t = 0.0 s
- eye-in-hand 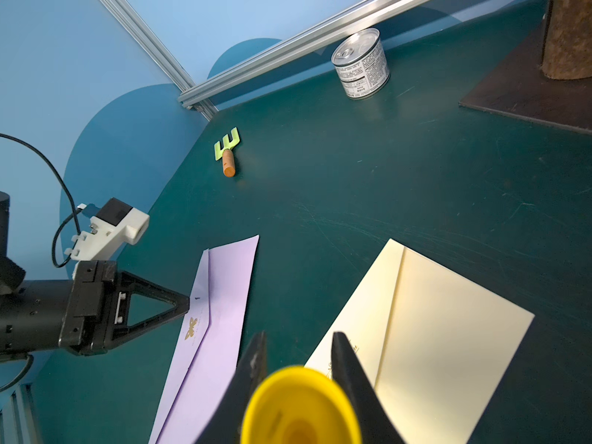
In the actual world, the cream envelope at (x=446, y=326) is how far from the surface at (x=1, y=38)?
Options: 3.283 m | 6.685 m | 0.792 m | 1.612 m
0.792 m
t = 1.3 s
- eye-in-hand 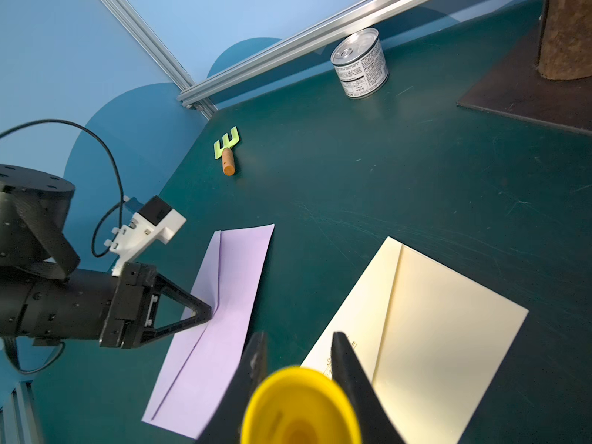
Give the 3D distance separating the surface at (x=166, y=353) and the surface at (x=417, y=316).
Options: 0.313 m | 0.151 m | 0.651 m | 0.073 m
0.313 m
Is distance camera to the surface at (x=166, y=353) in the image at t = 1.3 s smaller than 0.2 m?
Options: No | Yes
No
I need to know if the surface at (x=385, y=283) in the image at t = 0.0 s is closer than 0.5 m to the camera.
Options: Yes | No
Yes
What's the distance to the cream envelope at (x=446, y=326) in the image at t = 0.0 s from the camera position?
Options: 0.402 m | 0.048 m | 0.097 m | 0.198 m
0.198 m
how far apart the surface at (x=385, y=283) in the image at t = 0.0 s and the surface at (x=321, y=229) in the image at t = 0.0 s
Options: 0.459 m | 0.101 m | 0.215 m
0.101 m
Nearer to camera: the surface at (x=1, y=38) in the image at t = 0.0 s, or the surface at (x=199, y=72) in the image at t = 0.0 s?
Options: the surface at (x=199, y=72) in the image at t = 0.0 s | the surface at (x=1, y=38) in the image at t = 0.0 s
the surface at (x=1, y=38) in the image at t = 0.0 s
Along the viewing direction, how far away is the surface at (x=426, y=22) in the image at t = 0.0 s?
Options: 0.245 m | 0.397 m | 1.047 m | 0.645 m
0.397 m
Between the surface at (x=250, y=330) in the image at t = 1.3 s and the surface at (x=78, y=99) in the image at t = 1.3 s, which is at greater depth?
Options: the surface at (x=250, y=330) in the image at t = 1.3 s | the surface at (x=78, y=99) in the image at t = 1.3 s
the surface at (x=78, y=99) in the image at t = 1.3 s
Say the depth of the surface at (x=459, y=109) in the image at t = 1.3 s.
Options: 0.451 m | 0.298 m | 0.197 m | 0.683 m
0.298 m
